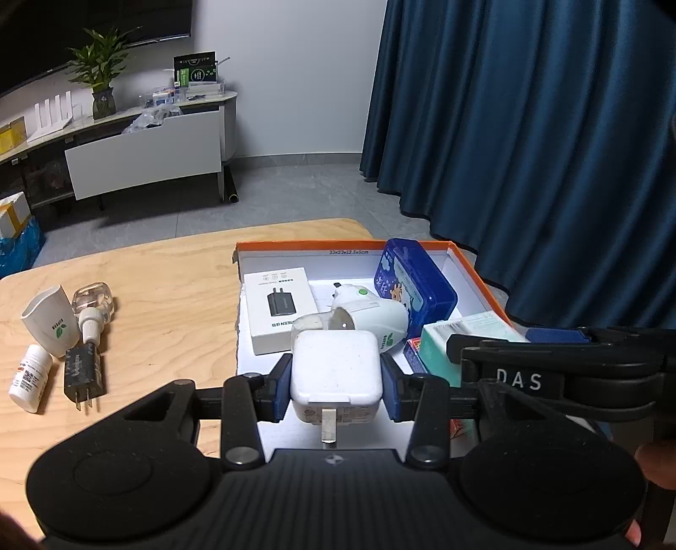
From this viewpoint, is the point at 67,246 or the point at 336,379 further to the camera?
the point at 67,246

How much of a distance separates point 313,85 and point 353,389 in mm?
1606

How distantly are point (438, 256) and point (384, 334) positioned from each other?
0.474 feet

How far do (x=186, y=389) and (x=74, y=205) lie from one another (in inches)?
67.85

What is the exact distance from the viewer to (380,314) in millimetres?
235

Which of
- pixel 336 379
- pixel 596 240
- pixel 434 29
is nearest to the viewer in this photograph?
pixel 336 379

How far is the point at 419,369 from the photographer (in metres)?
0.243

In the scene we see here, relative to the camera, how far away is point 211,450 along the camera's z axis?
0.618 feet

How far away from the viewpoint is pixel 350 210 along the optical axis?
1.306 metres

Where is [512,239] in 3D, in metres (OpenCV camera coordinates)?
(0.559, -0.159, 0.893)

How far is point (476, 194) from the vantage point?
1.024 meters

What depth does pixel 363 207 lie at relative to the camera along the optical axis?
133.6 cm

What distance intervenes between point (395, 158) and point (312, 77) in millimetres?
586

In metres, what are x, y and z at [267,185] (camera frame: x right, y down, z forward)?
(-0.327, -0.487, 1.409)

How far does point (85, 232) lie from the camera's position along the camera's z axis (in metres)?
1.013

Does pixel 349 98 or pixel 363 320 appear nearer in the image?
pixel 363 320

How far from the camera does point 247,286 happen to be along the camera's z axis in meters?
0.276

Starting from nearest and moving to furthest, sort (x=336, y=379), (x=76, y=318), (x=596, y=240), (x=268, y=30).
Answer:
(x=336, y=379)
(x=76, y=318)
(x=596, y=240)
(x=268, y=30)

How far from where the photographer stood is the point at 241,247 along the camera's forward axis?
290 mm

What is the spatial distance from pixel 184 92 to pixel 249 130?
43.7 centimetres

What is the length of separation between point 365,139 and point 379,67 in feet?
1.296

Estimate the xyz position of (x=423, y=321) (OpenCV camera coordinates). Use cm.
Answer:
(7.0, 2.6, 25.0)

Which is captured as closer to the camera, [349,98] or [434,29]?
[434,29]
